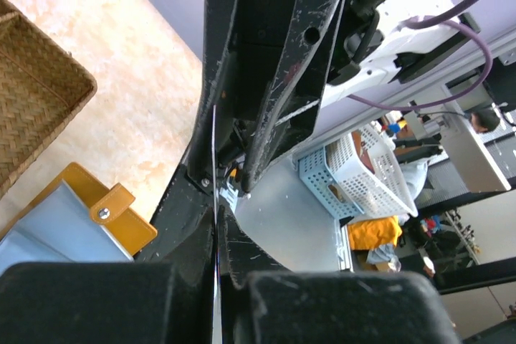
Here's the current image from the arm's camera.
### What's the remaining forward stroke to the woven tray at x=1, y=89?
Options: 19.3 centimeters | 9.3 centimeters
19.3 centimeters

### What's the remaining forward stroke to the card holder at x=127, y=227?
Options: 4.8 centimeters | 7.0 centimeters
7.0 centimeters

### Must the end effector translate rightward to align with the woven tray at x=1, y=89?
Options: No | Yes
No

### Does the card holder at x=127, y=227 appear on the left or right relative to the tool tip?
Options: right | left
left

